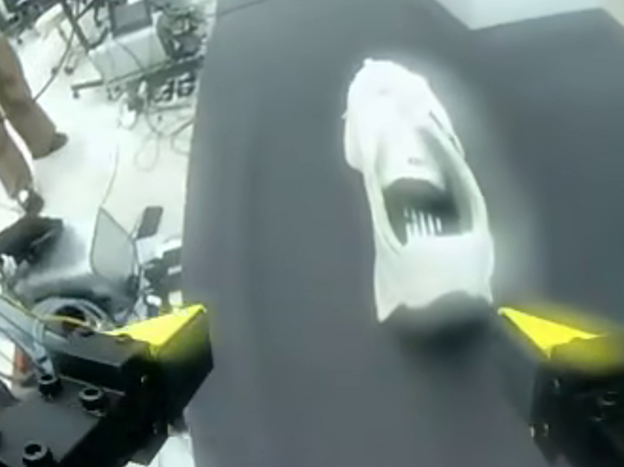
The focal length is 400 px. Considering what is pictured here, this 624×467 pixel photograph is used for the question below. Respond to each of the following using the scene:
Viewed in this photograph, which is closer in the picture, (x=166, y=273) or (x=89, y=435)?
(x=89, y=435)

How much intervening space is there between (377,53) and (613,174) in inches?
13.53

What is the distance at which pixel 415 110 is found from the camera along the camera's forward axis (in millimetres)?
312

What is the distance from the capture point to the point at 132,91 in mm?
1918

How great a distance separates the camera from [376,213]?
271mm

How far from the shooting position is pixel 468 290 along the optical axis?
0.238 m

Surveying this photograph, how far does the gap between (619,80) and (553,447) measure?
0.545m

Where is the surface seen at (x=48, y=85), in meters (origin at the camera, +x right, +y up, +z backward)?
(-2.019, 0.987, -2.357)

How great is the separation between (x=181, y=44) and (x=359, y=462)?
219.9cm

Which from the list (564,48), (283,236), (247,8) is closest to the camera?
(283,236)

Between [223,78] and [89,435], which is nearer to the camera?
[89,435]

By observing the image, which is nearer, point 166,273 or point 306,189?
point 306,189

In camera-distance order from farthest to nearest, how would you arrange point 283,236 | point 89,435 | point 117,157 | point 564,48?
point 117,157 → point 564,48 → point 283,236 → point 89,435

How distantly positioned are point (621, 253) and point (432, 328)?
0.192 m

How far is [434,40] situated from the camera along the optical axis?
49.4 cm

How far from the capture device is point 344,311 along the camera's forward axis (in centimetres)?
32.5

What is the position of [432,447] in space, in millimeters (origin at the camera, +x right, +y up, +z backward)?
(81, -160, -252)

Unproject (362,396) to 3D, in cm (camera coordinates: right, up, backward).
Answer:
(3.5, -12.5, -28.5)

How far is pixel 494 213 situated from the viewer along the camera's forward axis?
0.339 metres

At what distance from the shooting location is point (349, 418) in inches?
10.93

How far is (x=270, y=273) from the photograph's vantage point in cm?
35.7

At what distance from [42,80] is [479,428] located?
3.437 metres

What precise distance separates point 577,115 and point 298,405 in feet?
1.390
